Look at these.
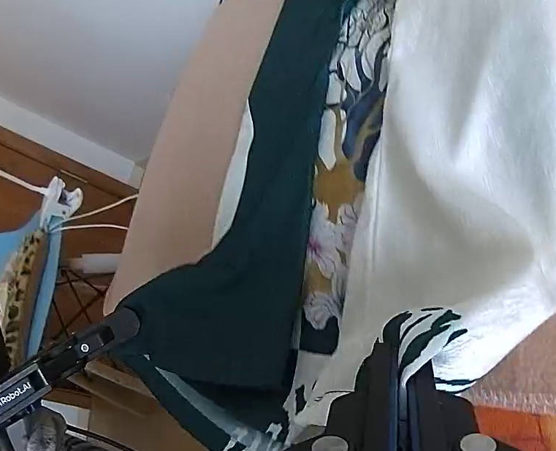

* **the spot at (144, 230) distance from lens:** 46.2 cm
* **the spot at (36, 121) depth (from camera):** 148.1 cm
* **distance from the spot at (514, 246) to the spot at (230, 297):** 15.9 cm
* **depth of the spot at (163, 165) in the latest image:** 49.5 cm
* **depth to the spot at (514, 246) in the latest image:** 13.3 cm
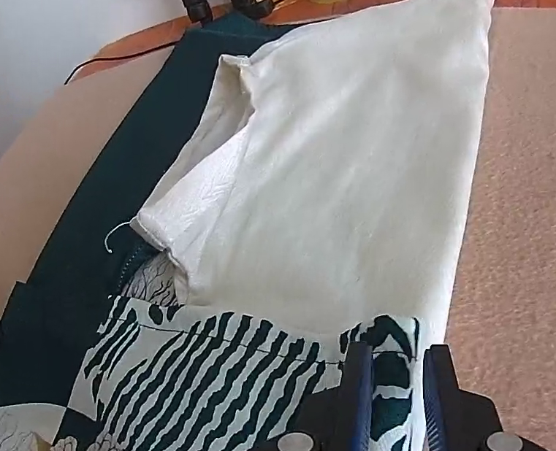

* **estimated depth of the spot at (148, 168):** 27.1 cm
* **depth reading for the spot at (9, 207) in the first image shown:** 130.8 cm
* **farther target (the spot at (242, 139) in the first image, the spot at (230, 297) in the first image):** the spot at (242, 139) in the first image
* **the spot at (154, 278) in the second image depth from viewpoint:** 20.6 cm
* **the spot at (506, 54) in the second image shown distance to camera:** 23.8 cm
